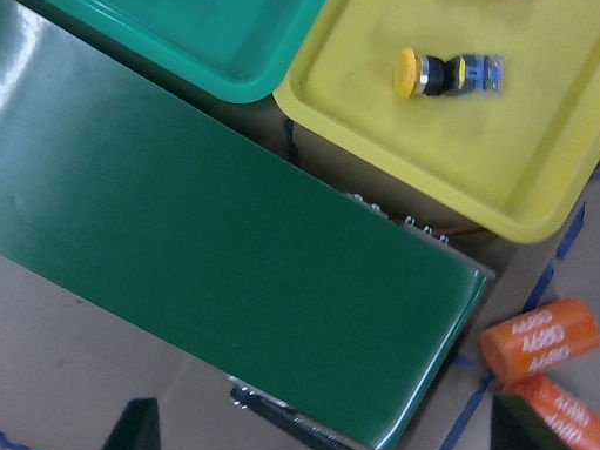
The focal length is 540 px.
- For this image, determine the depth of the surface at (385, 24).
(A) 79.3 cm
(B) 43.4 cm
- B
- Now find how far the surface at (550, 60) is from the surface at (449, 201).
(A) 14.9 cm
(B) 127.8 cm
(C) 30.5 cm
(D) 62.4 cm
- A
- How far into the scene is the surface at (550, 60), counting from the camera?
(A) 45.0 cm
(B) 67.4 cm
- A
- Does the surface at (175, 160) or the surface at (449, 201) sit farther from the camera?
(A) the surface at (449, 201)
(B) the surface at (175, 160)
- A
